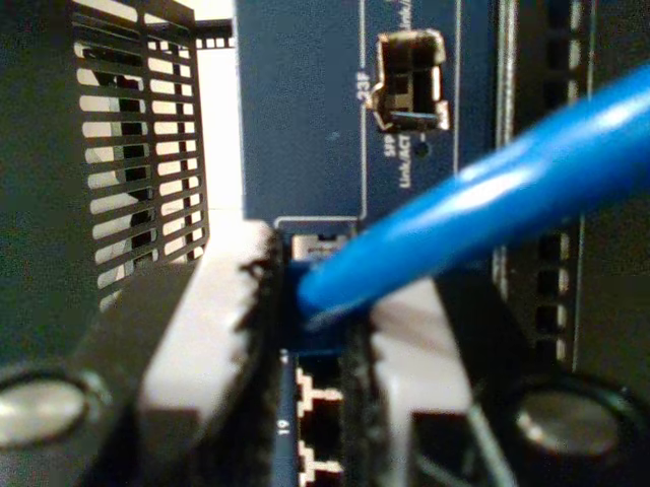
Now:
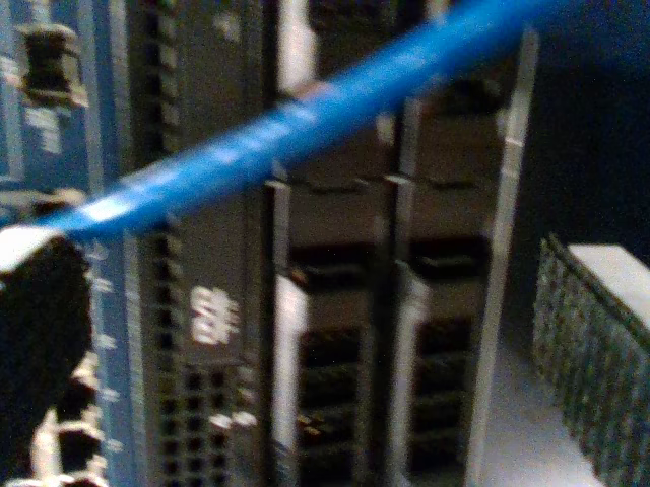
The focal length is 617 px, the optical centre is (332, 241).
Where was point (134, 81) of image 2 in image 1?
[522, 90]
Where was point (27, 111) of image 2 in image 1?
[379, 136]
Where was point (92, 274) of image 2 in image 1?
hidden
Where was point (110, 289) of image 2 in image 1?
hidden
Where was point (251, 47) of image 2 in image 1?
out of view
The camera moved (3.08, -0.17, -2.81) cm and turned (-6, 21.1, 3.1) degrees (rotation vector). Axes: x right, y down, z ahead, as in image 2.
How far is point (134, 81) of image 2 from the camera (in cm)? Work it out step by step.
Same point in image 1: (522, 90)
Lens distortion: small
With the camera's turn undone = (522, 90) rotated by (6, -21.1, -3.1) degrees = (281, 23)
Parallax in x = 281 - 134 = 147 px
Pixels from centre = 281 - 332 = -51 px
Depth = (focal length * move right - pixels from centre * move ahead) / parallax = (617 * 3.08 - (-51) * (-2.81)) / 147 = (1900.36 - 143.31) / 147 = 1757.05 / 147 = 12.0 cm
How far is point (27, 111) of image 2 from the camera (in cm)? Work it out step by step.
Same point in image 1: (379, 136)
Lens distortion: small
With the camera's turn undone = (379, 136) rotated by (6, -21.1, -3.1) degrees = (136, 65)
Parallax in x = 136 - 27 = 109 px
Pixels from centre = 136 - 332 = -196 px
Depth = (focal length * move right - pixels from centre * move ahead) / parallax = (617 * 3.08 - (-196) * (-2.81)) / 109 = (1900.36 - 550.76) / 109 = 1349.6 / 109 = 12.4 cm
